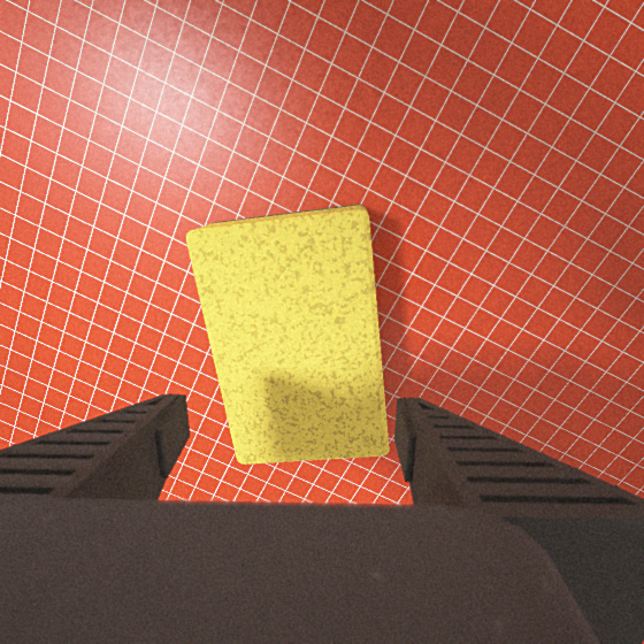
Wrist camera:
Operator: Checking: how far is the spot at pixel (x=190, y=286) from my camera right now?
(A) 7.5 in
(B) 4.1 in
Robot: A
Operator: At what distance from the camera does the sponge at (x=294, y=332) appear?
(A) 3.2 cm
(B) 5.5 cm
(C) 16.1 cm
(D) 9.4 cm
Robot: C
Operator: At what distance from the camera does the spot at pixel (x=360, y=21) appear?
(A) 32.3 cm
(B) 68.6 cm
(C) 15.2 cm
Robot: C
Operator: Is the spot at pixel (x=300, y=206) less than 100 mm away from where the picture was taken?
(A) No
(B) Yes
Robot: A
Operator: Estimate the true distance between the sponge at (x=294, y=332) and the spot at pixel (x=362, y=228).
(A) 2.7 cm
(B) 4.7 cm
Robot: B
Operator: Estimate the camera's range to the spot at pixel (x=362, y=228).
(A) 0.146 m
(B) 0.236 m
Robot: A
